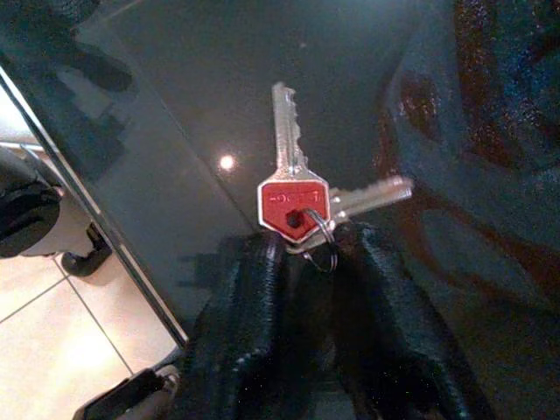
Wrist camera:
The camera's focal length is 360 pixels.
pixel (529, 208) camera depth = 10.5cm
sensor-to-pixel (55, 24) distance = 12.2cm
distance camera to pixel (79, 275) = 77.1cm
